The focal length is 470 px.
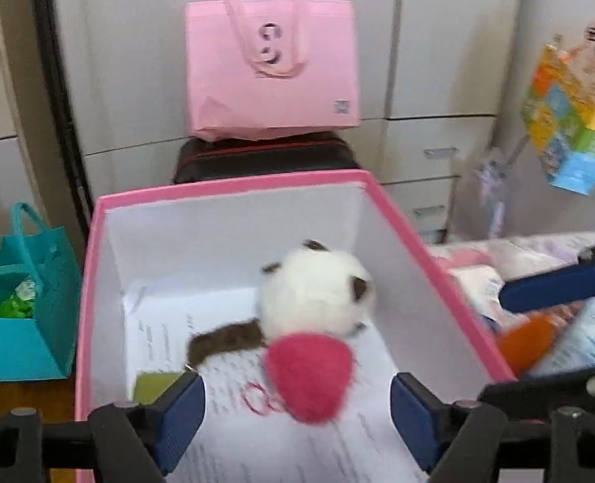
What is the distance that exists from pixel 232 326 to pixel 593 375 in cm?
25.9

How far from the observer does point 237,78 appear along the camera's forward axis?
807 mm

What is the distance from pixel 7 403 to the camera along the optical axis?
3.211ft

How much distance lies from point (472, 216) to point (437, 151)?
20.4 centimetres

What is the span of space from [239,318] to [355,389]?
4.26 inches

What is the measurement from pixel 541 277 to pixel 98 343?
0.232 meters

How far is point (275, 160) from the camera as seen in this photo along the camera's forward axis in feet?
2.824

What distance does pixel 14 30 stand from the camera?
2.790 feet

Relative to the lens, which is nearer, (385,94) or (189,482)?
(189,482)

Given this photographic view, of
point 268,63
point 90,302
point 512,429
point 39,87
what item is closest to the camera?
point 512,429

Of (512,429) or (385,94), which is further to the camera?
(385,94)

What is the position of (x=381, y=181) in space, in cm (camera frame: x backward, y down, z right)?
(-119.5, -15.7, 21.6)

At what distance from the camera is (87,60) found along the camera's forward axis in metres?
0.808

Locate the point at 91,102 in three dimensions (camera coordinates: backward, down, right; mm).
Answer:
(-861, -287, -415)

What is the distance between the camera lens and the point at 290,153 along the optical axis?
87.5cm

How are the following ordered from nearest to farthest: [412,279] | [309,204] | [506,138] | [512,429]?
[512,429], [412,279], [309,204], [506,138]

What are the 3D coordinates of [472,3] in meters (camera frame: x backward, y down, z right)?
(-0.946, -0.563, 0.406)

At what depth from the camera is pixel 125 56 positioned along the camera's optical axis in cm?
82.7

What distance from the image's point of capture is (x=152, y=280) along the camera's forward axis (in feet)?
1.200

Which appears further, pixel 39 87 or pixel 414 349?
pixel 39 87

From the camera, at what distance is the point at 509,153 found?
1146mm

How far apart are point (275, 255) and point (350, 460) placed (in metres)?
0.172

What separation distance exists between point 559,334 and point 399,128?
0.855 metres
